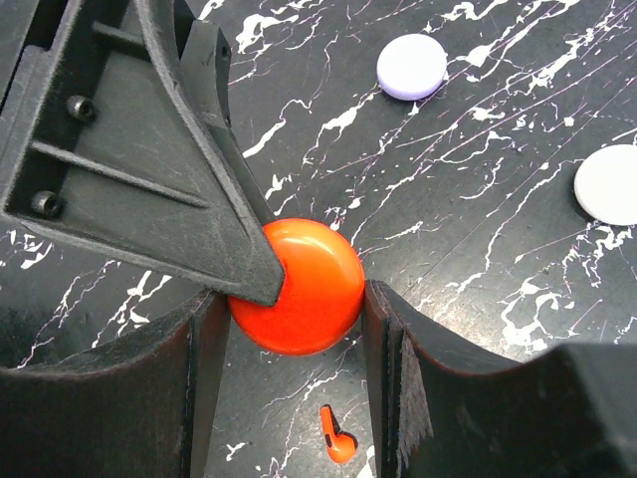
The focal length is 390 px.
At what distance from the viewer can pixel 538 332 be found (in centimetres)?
23.4

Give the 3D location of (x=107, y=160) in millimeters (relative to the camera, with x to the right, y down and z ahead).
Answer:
(-66, -26, 121)

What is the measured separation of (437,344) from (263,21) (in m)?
0.34

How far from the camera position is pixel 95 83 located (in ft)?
0.39

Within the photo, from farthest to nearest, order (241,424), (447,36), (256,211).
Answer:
1. (447,36)
2. (241,424)
3. (256,211)

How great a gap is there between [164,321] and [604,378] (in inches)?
3.60

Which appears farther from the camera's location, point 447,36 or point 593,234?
point 447,36

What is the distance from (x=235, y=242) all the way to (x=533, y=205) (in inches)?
8.36

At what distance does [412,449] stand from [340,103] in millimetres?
266

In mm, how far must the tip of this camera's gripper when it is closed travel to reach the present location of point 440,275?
137

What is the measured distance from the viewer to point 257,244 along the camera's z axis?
0.402ft

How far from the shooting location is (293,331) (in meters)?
0.13

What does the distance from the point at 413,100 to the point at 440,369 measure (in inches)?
9.97

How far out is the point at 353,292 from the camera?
0.13 m

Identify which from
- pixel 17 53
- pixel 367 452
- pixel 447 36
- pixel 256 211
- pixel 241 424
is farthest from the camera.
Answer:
pixel 447 36

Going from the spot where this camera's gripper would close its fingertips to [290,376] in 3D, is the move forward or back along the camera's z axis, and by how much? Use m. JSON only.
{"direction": "forward", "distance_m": 0.110}

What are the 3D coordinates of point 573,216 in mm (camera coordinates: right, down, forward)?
(161, -17, 246)

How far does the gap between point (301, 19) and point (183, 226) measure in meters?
0.28

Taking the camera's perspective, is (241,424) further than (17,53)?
Yes

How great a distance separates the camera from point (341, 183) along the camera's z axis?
285mm

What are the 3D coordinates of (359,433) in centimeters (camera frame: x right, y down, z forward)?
(2.5, 11.9, 24.2)

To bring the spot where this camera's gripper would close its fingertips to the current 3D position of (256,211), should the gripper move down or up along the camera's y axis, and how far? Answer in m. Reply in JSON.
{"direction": "up", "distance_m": 0.029}

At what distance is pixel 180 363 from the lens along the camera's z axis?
0.295ft

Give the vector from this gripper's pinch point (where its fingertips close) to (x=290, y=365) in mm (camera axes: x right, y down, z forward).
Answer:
(-11, 66, 112)

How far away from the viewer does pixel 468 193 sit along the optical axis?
0.26 meters

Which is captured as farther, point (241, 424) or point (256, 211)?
point (241, 424)

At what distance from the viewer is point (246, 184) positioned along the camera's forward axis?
153mm
